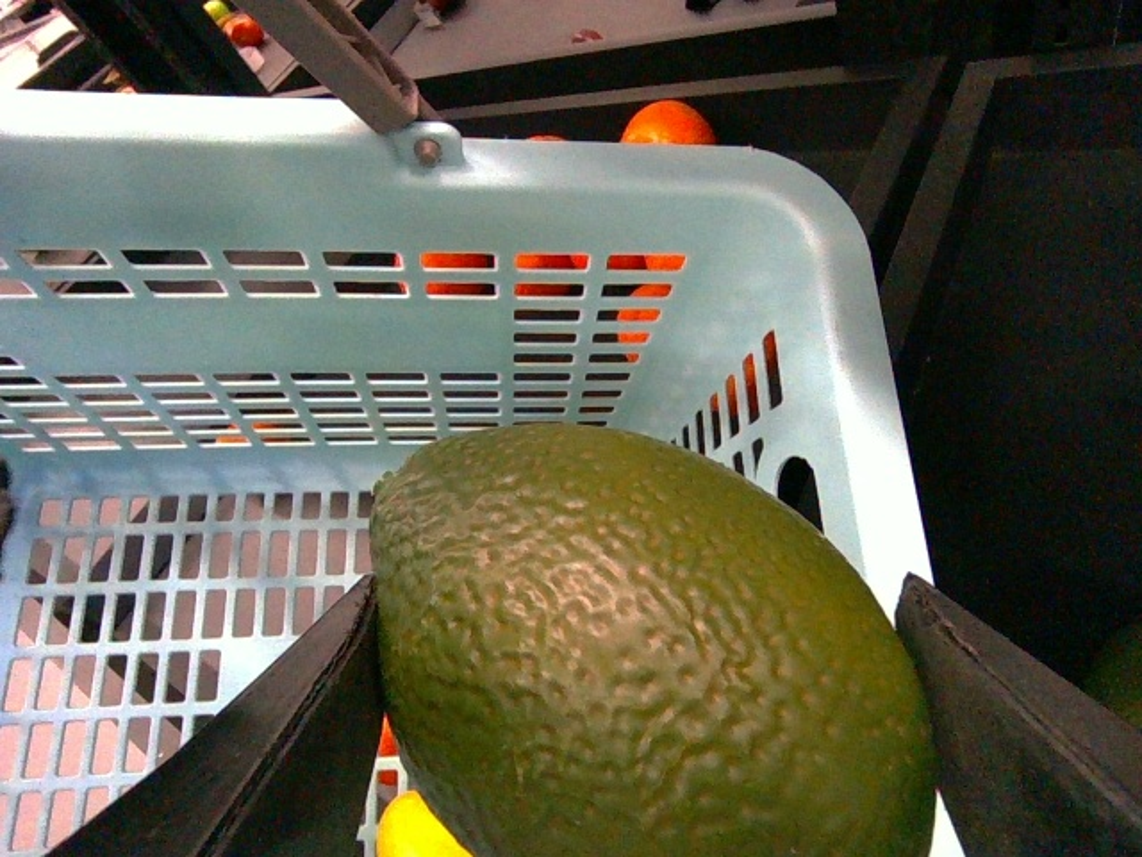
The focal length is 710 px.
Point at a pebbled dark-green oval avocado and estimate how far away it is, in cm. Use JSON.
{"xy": [643, 645], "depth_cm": 7.0}
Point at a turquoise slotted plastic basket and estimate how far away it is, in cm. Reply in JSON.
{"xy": [537, 199], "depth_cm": 18.7}
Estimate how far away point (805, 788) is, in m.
0.066
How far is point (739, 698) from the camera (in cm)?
6.8
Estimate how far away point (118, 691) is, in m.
0.316
